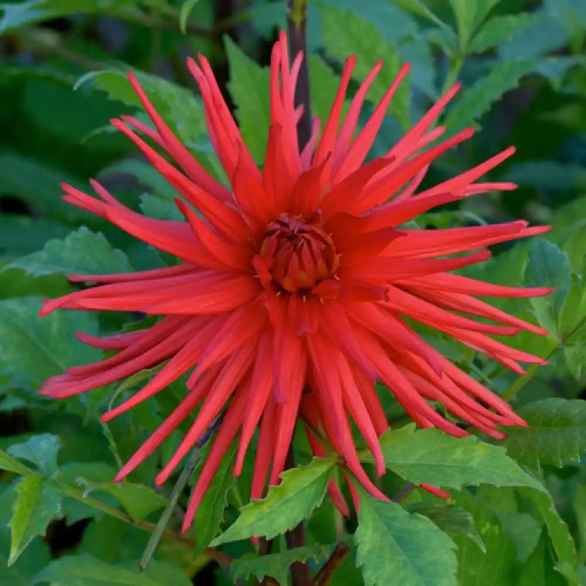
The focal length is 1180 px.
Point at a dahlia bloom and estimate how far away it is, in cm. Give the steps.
Pixel: (300, 286)
Edge pixels: (44, 314), (547, 227)
Span in pixels = √((547 − 44)² + (314 − 227)²) = 510 px
Real span ≈ 13.5 cm
Depth = focal length × real span / span in pixels = 1180 × 13.5 / 510 = 31.2 cm
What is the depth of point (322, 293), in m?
0.307
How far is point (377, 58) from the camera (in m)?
0.462
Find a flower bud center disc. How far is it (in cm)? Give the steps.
Pixel: (296, 254)
Edge pixels: (256, 273), (331, 237)
Span in pixels = √((331 − 256)² + (273 − 237)²) = 83 px
Real span ≈ 2.2 cm
Depth = focal length × real span / span in pixels = 1180 × 2.2 / 83 = 31.3 cm
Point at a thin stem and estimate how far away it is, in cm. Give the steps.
Pixel: (142, 523)
Edge pixels: (59, 487), (231, 561)
Span in pixels = √((231 − 59)² + (561 − 487)²) = 187 px
Real span ≈ 5.7 cm
Depth = focal length × real span / span in pixels = 1180 × 5.7 / 187 = 36.0 cm
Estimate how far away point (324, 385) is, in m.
0.306
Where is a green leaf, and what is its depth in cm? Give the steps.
Pixel: (449, 460)
Edge pixels: (361, 451), (542, 486)
Span in pixels = √((542 − 361)² + (486 − 451)²) = 184 px
Real span ≈ 4.9 cm
Depth = focal length × real span / span in pixels = 1180 × 4.9 / 184 = 31.4 cm
